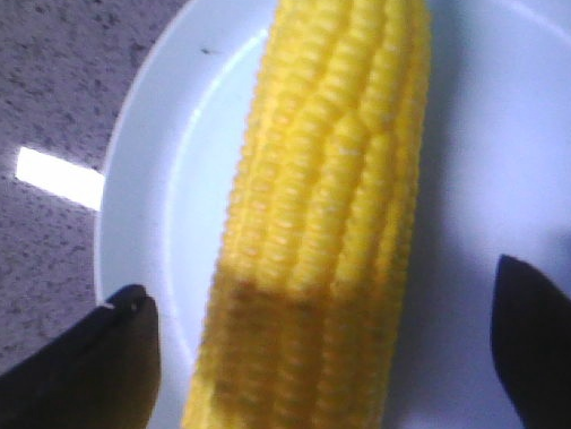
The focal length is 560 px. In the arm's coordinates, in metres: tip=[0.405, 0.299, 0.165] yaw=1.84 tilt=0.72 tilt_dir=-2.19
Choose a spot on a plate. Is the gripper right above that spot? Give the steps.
Plate: pixel (553, 148)
Spot straight below the gripper: (349, 318)
Gap right in the image ~ 0.041 m
Gap up in the image ~ 0.039 m
Image right, in the arm's axes = (cos(yaw), sin(yaw)) = (cos(1.84), sin(1.84)) = (-0.266, 0.964)
Image up, in the arm's axes = (-sin(yaw), cos(yaw)) = (-0.964, -0.266)
Move = gap right * image right + gap up * image up = 0.041 * (-0.266, 0.964) + 0.039 * (-0.964, -0.266) = (-0.049, 0.029) m
New position = tip + move = (0.405, 0.299) + (-0.049, 0.029) = (0.356, 0.328) m
Distance to move = sqrt((-0.049)**2 + 0.029**2) = 0.057 m
Lined up (within 0.02 m)? 0.057 >= 0.02, so no
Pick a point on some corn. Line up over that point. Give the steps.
Corn: pixel (292, 375)
Spot straight below the gripper: (349, 318)
Gap right in the image ~ -0.011 m
Gap up in the image ~ -0.011 m
Image right, in the arm's axes = (cos(yaw), sin(yaw)) = (cos(1.84), sin(1.84)) = (-0.266, 0.964)
Image up, in the arm's axes = (-sin(yaw), cos(yaw)) = (-0.964, -0.266)
Move = gap right * image right + gap up * image up = -0.011 * (-0.266, 0.964) + (-0.011) * (-0.964, -0.266) = (0.014, -0.008) m
New position = tip + move = (0.405, 0.299) + (0.014, -0.008) = (0.419, 0.291) m
Distance to move = sqrt(0.014**2 + (-0.008)**2) = 0.016 m
Already lined up (within 0.02 m)? 0.016 < 0.02, so yes
